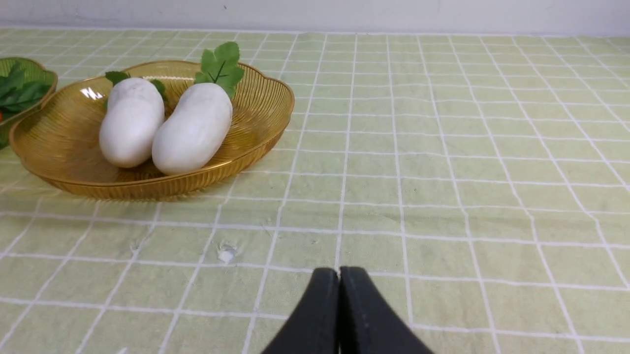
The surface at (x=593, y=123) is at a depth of forty-seven centimetres.
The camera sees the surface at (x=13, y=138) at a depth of thirty-eight centimetres.
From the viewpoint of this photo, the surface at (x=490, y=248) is thirty-two centimetres away.
